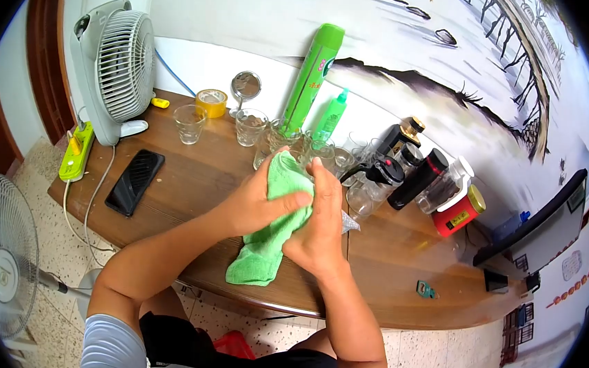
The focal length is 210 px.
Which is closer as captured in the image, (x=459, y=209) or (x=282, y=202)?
(x=282, y=202)

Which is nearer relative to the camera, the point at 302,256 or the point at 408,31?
the point at 302,256

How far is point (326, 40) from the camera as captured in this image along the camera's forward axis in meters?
0.38

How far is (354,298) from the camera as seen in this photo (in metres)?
0.30

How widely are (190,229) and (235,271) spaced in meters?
0.12

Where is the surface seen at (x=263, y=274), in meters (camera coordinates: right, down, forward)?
(-0.053, 0.157, 0.342)

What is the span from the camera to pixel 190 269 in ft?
1.06

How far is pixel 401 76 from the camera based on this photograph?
45.4 centimetres

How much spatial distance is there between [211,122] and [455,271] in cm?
91.0

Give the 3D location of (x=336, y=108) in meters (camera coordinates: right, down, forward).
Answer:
(0.107, -0.194, 0.511)

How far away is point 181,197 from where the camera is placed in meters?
0.39

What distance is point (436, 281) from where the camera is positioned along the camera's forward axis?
1.531 feet

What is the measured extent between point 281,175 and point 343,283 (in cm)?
19.1

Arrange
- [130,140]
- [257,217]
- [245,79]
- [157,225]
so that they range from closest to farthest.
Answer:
[257,217] → [157,225] → [130,140] → [245,79]

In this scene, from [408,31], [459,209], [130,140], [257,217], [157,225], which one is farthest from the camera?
[459,209]

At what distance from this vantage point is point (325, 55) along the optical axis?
0.41 m

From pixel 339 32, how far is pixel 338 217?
38.4cm

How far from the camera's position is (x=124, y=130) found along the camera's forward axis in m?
0.38

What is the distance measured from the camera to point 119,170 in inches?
13.75

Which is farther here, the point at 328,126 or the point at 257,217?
the point at 328,126

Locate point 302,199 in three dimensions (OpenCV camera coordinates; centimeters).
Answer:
(1.0, 2.0, 27.1)

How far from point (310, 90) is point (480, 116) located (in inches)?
21.86

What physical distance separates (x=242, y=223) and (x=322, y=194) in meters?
0.11
